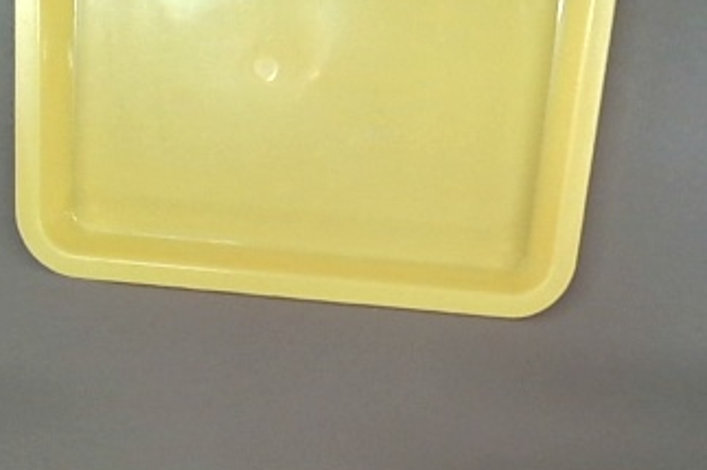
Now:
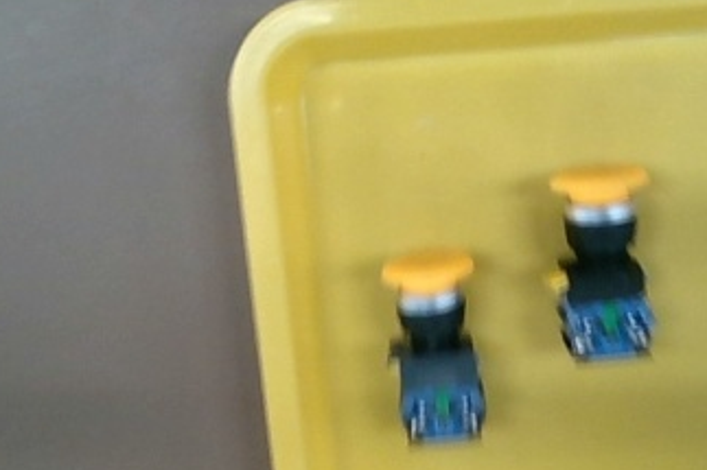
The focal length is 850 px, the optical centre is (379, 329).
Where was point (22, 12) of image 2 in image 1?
out of view
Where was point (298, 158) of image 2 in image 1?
out of view
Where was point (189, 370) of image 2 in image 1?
out of view
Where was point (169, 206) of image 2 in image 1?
out of view
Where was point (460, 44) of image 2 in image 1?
out of view
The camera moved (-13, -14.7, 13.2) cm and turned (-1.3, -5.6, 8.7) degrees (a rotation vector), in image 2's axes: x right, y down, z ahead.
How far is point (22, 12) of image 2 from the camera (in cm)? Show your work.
Same point in image 1: out of view, so can't triangulate
Estimated depth ≈ 35.6 cm
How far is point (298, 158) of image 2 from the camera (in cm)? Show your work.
Same point in image 1: out of view, so can't triangulate
Estimated depth ≈ 36.0 cm
